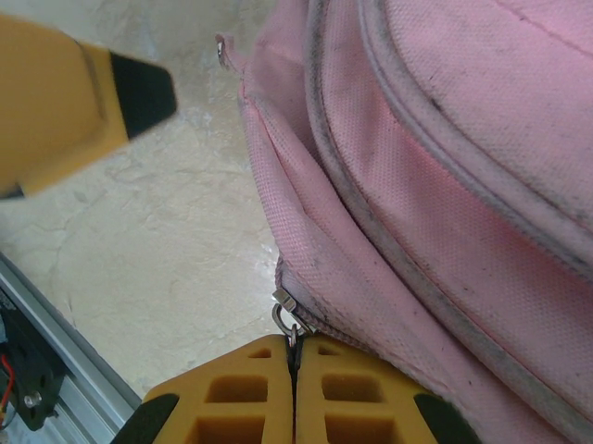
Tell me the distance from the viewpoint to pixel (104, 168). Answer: Its depth is about 24.7 centimeters.
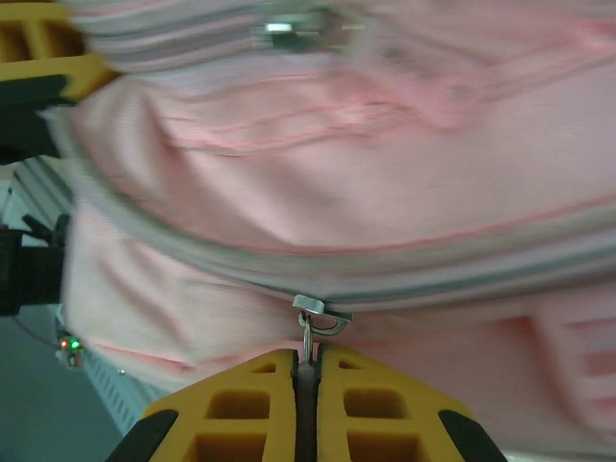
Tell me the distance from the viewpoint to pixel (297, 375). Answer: Its depth is about 7.6 centimeters.
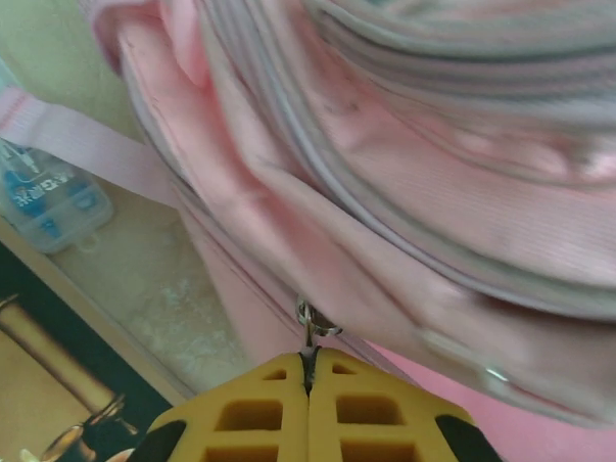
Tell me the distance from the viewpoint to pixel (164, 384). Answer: Its depth is about 19.2 centimeters.
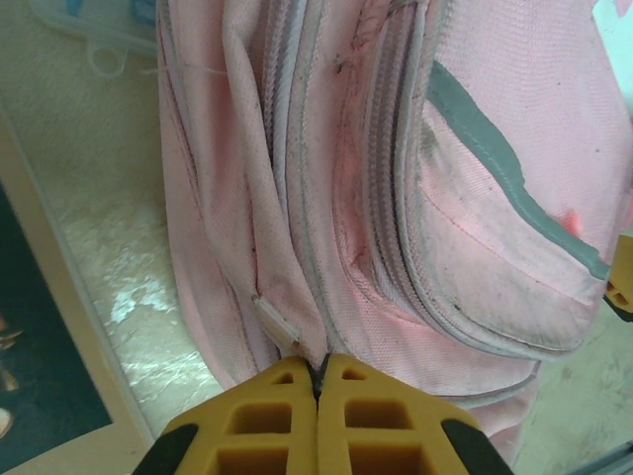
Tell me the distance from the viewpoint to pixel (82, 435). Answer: Its depth is about 13.9 centimeters.
